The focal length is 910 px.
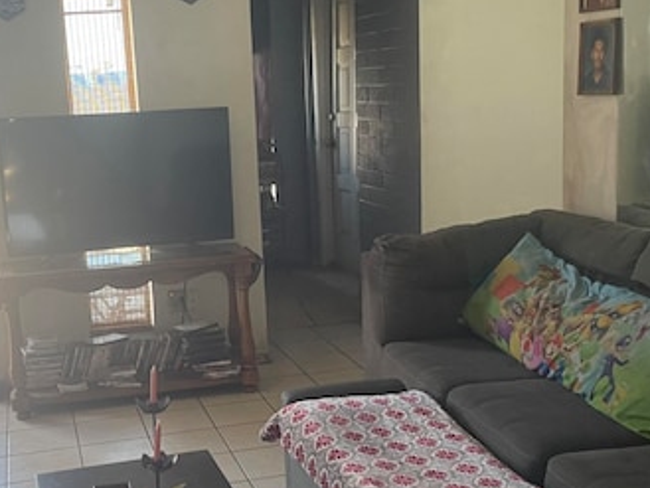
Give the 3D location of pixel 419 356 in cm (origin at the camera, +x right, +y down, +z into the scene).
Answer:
(34, 41, 336)

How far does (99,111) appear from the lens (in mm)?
4487

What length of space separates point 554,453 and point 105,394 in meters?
2.33

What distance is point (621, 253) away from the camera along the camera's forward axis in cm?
326

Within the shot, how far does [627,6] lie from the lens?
11.5 ft

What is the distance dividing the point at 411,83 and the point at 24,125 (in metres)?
2.07

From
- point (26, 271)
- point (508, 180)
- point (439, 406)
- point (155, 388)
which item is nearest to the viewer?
point (155, 388)

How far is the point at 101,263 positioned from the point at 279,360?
1.19m

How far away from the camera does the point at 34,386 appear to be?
411 centimetres

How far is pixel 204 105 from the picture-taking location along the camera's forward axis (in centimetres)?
458

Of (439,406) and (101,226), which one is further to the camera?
(101,226)

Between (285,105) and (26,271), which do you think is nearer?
(26,271)

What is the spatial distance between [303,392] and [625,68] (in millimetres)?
1708

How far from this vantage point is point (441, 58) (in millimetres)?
4917

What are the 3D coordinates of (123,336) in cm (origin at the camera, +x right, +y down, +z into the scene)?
(-99, 46, 438)

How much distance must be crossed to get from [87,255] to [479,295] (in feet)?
6.25

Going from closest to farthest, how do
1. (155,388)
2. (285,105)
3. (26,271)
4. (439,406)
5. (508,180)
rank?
1. (155,388)
2. (439,406)
3. (26,271)
4. (508,180)
5. (285,105)

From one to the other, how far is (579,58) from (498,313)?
3.67ft

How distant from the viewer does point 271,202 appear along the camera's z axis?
6967 mm

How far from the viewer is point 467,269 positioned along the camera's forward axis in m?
3.64

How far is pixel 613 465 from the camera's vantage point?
2367 mm

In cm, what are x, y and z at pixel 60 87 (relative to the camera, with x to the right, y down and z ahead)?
(-129, -76, 433)
